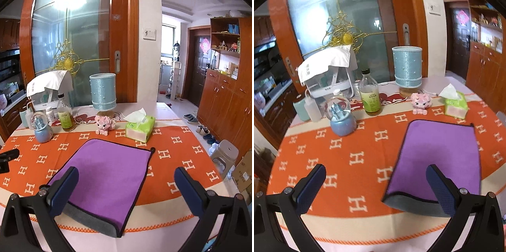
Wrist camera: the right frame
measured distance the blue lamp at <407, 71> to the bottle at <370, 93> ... 0.20 metres.
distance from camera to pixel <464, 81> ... 2.23 metres.
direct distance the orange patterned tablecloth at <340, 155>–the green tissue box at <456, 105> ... 0.48 metres.
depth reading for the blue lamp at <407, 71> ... 0.47 metres.
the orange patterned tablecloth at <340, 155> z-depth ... 0.39 metres.
